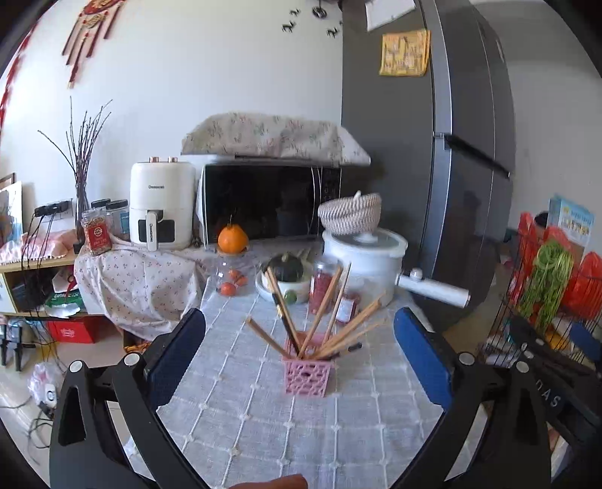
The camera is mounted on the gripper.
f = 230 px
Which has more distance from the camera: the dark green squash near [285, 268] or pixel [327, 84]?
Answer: Pixel [327, 84] is farther.
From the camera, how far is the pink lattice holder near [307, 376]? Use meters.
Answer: 0.323 meters or so.
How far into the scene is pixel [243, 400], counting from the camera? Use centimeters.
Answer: About 32.2 centimeters from the camera.
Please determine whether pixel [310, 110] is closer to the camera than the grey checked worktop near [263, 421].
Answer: no
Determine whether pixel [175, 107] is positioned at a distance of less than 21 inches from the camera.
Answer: no
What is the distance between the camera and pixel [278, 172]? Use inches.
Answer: Looks like 27.0 inches.
